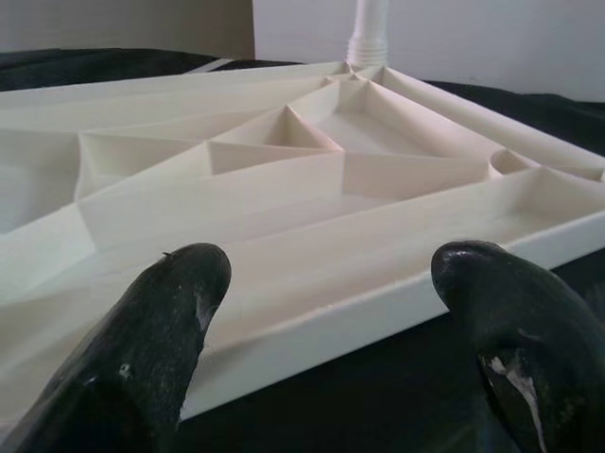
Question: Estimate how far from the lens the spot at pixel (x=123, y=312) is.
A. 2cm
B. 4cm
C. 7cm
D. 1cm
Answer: C.

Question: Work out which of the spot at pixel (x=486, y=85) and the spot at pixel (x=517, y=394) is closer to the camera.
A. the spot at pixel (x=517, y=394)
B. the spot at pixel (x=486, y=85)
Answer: A.

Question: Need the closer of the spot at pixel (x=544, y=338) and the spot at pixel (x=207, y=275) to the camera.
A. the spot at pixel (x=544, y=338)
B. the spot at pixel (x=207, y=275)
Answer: A.

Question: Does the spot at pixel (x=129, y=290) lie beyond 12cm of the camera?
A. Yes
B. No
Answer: B.

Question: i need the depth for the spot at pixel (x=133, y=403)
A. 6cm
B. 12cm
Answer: A.

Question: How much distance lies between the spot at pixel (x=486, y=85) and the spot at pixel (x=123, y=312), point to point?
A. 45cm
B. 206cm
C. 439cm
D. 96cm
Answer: A.

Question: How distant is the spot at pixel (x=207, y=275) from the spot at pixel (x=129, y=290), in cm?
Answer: 2cm.

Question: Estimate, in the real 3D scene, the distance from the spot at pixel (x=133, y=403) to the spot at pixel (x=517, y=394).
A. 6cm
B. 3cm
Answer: A.

